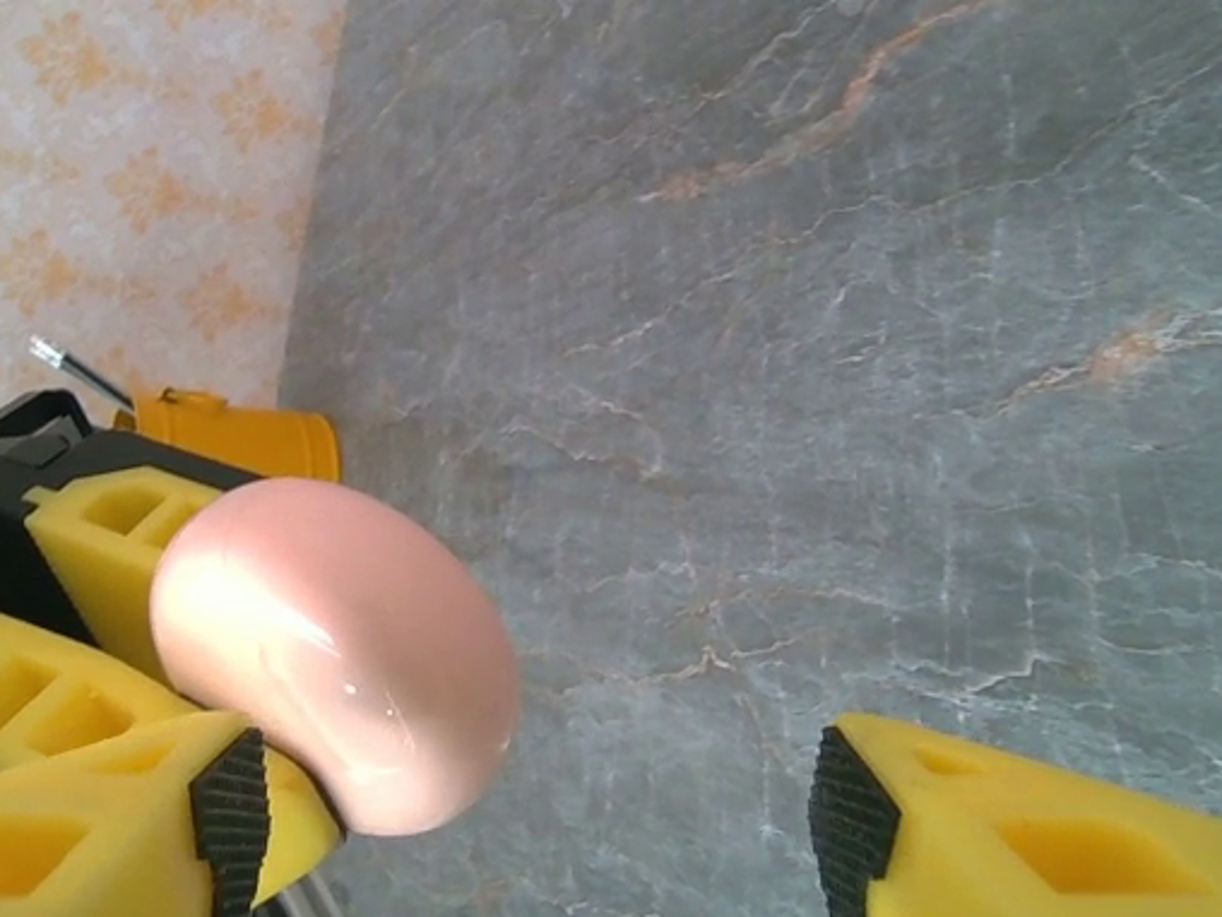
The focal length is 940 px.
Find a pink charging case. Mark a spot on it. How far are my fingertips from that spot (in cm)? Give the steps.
Where the fingertips would meet: pixel (540, 757), depth ≈ 9.3 cm
Pink charging case: pixel (337, 653), depth ≈ 10.1 cm
Ahead = object depth − fingertip depth = 10.1 − 9.3 = 0.8 cm
Right of the fingertips ≈ -2.2 cm
Down from the fingertips ≈ -0.8 cm
Straight-line distance = √(ahead² + right² + down²) = √(0.8² + (-2.2)² + (-0.8)²) = 2.5 cm
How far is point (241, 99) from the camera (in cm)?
68.5
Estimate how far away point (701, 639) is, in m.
0.306
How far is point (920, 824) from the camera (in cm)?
6.9
